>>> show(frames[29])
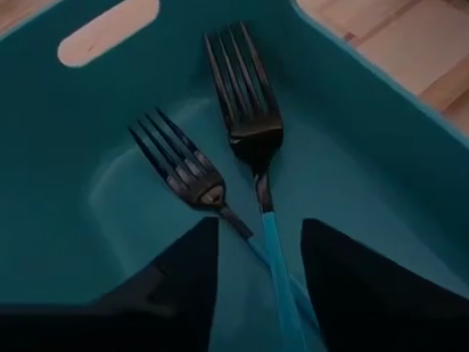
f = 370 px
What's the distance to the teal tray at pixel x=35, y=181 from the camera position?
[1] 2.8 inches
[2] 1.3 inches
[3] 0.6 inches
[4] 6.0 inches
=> 4
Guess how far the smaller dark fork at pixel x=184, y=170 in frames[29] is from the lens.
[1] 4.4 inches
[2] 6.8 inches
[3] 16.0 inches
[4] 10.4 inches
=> 2
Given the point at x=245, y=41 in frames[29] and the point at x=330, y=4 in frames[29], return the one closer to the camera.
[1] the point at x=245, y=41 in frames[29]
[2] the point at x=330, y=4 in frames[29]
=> 1
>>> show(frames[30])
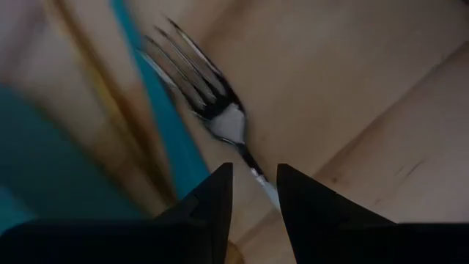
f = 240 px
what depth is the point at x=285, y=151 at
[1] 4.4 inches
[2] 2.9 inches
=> 1
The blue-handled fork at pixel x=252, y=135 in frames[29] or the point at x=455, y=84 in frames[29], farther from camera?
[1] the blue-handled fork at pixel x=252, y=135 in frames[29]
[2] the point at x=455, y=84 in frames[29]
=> 2
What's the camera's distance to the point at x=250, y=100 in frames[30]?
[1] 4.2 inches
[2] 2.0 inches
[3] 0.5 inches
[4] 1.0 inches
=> 1
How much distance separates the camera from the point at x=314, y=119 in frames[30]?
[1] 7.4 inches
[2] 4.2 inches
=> 2
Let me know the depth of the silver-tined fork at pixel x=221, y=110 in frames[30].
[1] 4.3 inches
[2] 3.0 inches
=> 1
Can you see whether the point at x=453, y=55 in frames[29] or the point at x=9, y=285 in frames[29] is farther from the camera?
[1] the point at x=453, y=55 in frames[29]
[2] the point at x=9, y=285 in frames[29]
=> 1
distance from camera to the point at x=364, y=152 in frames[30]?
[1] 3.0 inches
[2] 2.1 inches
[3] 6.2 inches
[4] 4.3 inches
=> 4
